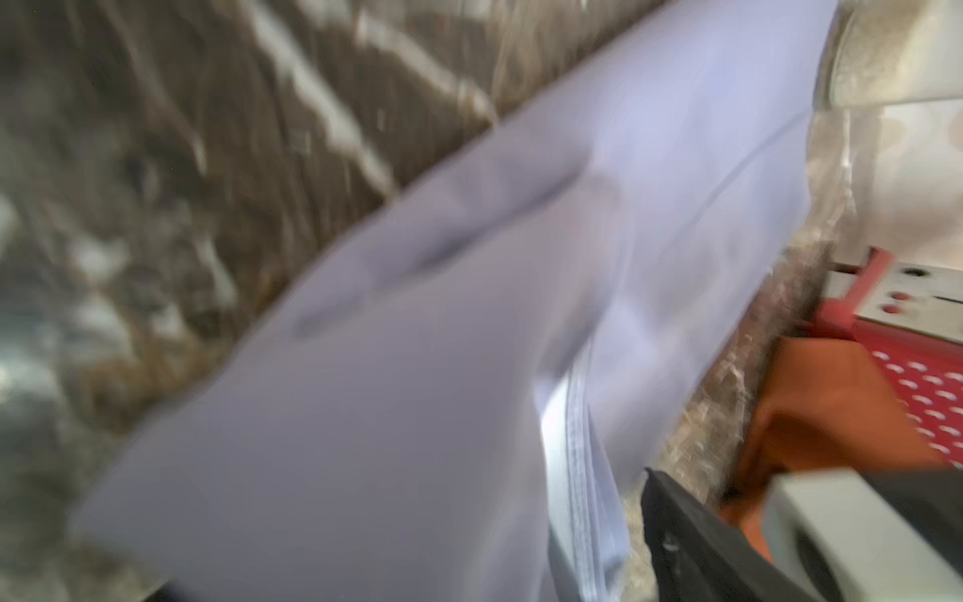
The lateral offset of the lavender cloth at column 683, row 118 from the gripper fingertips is 8 cm right.
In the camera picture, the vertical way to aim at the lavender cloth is up.
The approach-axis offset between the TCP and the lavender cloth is 9 cm.
